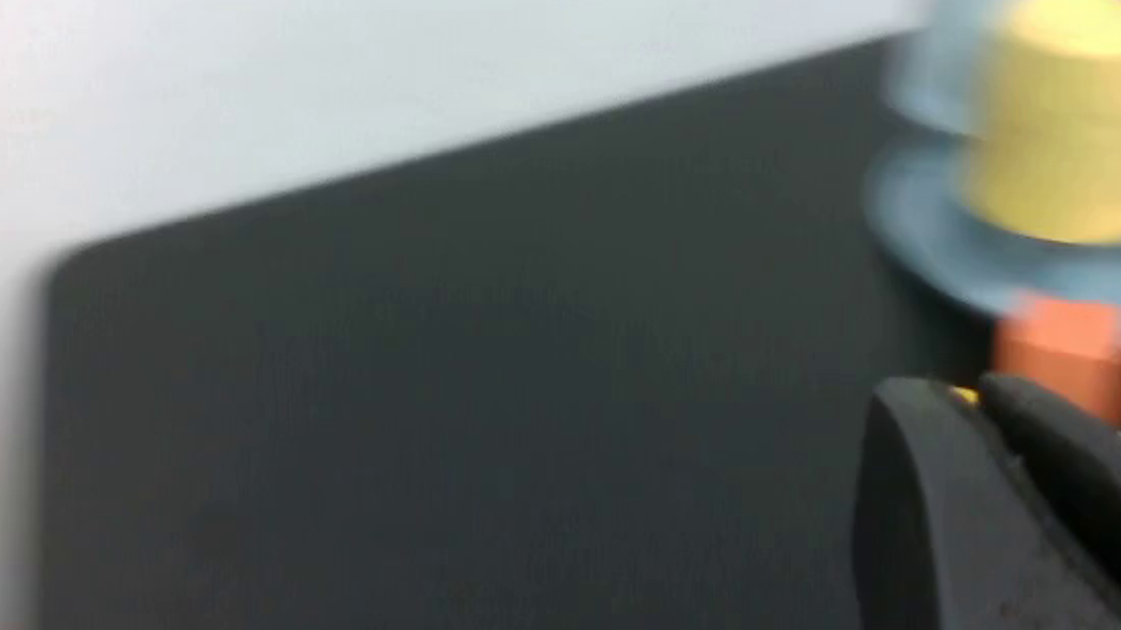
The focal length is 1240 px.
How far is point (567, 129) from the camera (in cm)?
70.9
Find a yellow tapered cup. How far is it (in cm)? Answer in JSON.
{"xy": [1052, 111], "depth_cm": 51.5}
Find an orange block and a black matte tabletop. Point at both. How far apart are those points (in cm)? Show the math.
Orange block: pixel (1062, 355), depth ≈ 50.5 cm
Black matte tabletop: pixel (443, 365), depth ≈ 55.6 cm
Offset in the image plane ≈ 25.3 cm
Depth offset = 55.6 - 50.5 = 5.1 cm
Total distance = sqrt(offset in the image plane^2 + depth offset^2) = sqrt(25.3^2 + 5.1^2) = 25.8 cm
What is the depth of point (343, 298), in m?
0.595
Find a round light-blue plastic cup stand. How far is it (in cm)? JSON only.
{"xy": [920, 233], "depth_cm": 61.1}
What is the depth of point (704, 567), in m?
0.459
